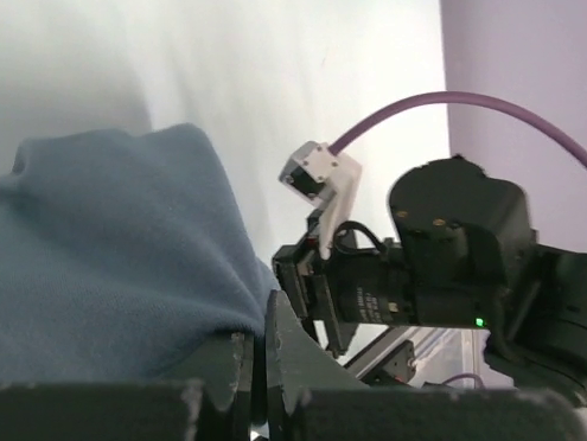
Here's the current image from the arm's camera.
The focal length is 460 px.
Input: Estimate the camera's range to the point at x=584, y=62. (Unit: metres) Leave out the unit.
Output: 0.612
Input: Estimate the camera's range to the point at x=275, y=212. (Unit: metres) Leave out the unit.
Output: 0.502
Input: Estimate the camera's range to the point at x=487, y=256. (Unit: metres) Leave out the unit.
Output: 0.258
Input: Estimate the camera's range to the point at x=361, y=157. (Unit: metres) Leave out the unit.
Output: 0.591
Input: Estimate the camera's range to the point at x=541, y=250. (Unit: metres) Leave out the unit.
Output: 0.288
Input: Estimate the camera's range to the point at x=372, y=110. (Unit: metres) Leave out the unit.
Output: 0.595
